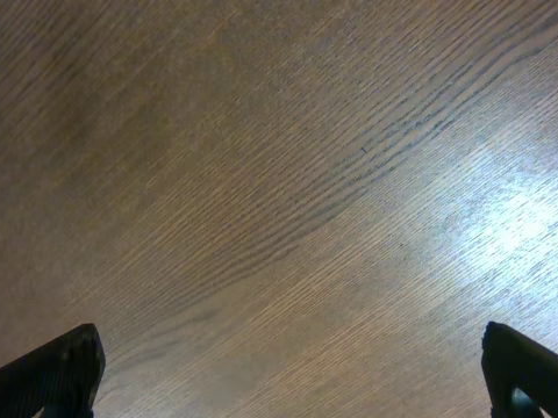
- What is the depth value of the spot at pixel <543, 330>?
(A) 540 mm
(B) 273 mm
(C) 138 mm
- (B)
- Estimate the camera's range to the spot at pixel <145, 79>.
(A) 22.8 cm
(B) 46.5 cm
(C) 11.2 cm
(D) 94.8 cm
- (A)
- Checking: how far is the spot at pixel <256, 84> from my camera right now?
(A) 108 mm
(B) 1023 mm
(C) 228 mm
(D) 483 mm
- (C)
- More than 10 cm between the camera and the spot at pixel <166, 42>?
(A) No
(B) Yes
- (B)
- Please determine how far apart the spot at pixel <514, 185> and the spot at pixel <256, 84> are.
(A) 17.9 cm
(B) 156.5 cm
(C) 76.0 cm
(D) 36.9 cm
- (A)
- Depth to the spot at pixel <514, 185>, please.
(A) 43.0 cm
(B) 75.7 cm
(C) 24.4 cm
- (C)
